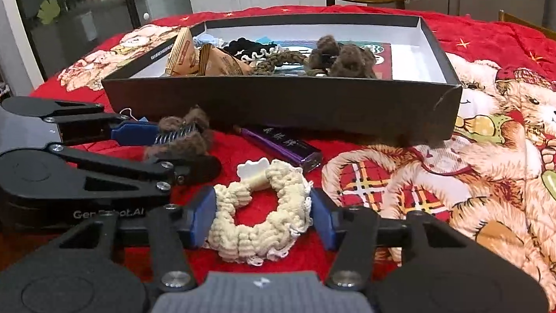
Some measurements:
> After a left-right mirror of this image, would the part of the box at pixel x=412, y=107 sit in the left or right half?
left
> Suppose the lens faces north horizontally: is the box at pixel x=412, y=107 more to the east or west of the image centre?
east
